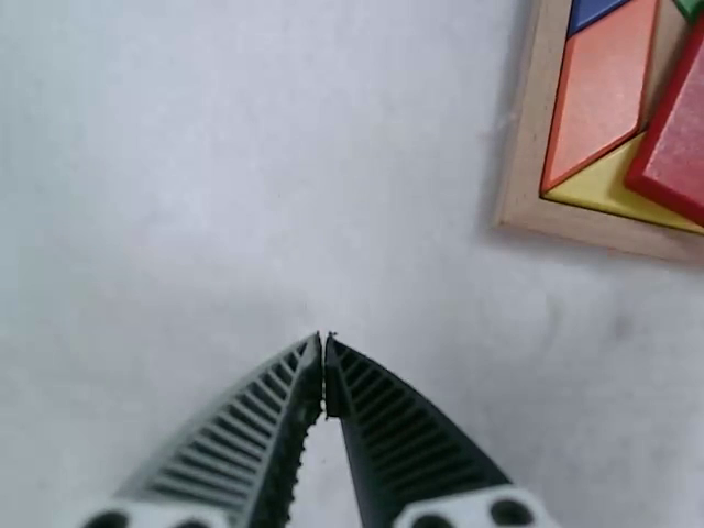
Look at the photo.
> For this image, determine the depth of the spot at pixel (152, 304). (Unit: m) Number only.
0.15
> Report the point-to-point distance between the spot at pixel (436, 168) and the spot at pixel (560, 443). (Unit: m) Number only.
0.09
> How far do you reckon the spot at pixel (152, 304) is from the spot at pixel (255, 107) (m)? Number only.
0.07
> Distance, the spot at pixel (75, 494) to the spot at pixel (391, 347) (m)? Number only.
0.10
> Give me the depth of the spot at pixel (436, 168). (Unit: m) Number only.
0.15
> Depth to the spot at pixel (75, 494), please. (Unit: m) Number only.
0.14
